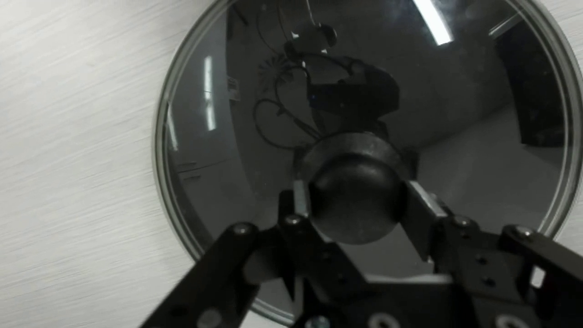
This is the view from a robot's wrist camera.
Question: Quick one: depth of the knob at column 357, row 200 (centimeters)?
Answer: approximately 16.0 centimeters

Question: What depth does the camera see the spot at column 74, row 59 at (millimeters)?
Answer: approximately 326 millimeters

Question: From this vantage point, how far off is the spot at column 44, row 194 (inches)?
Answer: approximately 15.0 inches

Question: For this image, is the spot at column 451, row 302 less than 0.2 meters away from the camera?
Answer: yep

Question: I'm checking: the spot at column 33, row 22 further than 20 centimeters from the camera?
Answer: yep

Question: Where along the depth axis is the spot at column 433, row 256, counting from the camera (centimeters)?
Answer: approximately 13.6 centimeters

